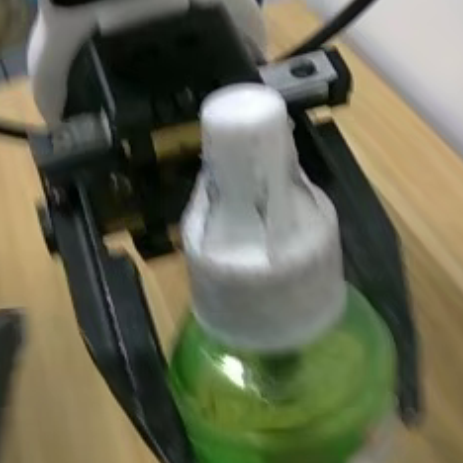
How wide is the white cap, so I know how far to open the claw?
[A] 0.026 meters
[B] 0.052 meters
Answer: A
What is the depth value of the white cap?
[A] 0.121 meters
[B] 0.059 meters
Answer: A
